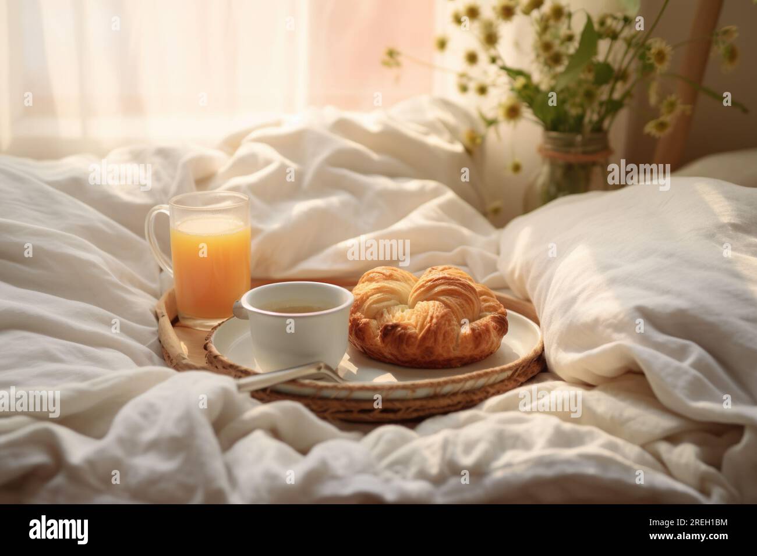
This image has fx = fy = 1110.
In reality, the glass mug of orange juice is 92 millimetres wide.
In reality, the white coffee cup is 95 millimetres wide.
In the comparison of the glass mug of orange juice and the breakfast tray at pixel x=343, y=409, the larger is the breakfast tray.
Measured along its longest side, the larger of the white saucer and the croissant is the white saucer.
